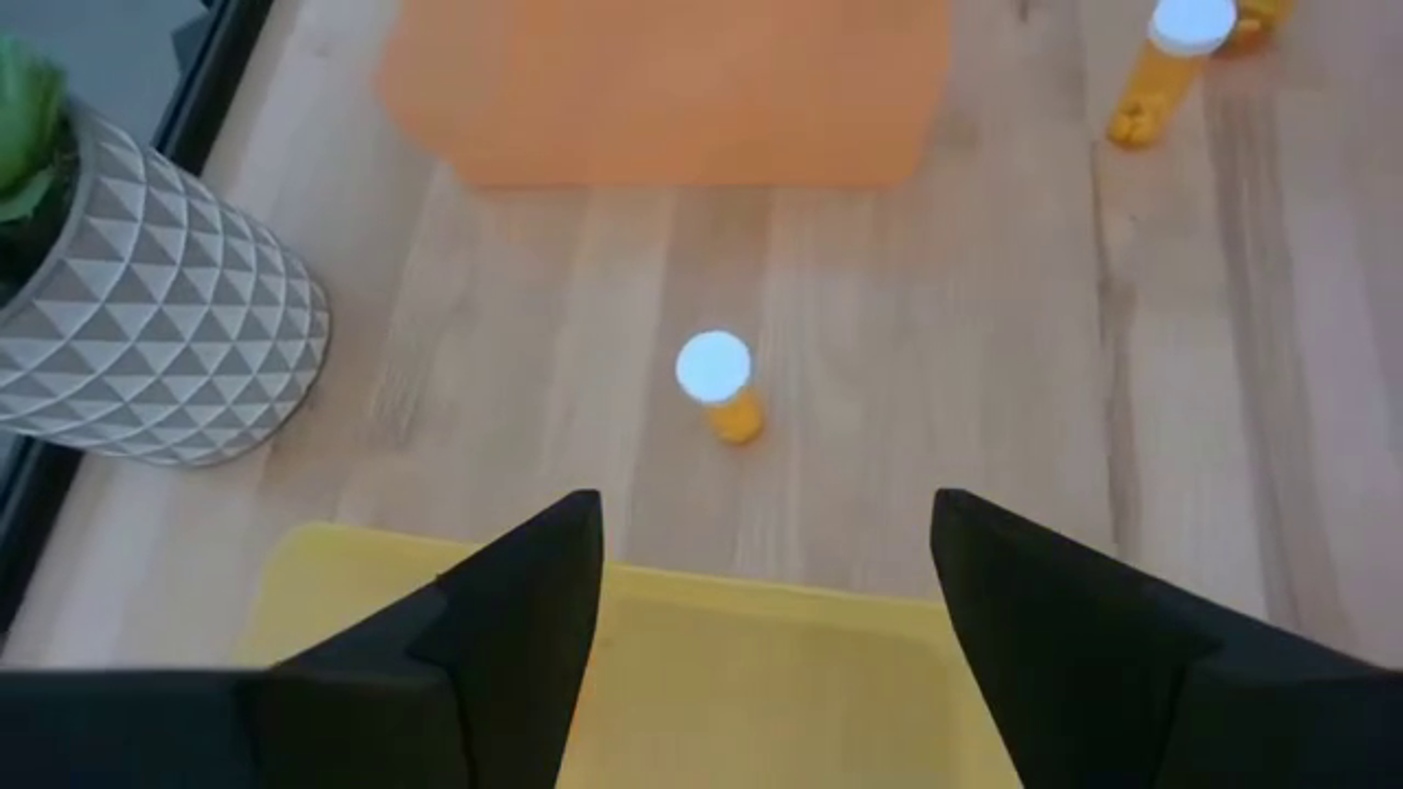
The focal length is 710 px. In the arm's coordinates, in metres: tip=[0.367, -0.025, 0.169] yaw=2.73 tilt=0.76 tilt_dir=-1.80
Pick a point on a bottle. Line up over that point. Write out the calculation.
Bottle: at (713, 360)
Going straight down, the gripper lands at: (814, 626)
Offset right in the picture: about -0.028 m
Offset up in the picture: about 0.084 m
Picture right, in the arm's axes = (cos(yaw), sin(yaw)) = (cos(2.73), sin(2.73)) = (-0.916, 0.400)
Picture up, in the arm's axes = (-sin(yaw), cos(yaw)) = (-0.400, -0.916)
Move = offset right * picture right + offset up * picture up = -0.028 * (-0.916, 0.400) + 0.084 * (-0.400, -0.916) = (-0.008, -0.088) m
New position = tip + move = (0.367, -0.025) + (-0.008, -0.088) = (0.359, -0.113) m
Distance to move = sqrt((-0.008)^2 + (-0.088)^2) = 0.088 m
Lined up already (within 0.02 m)? 0.088 >= 0.02, so no
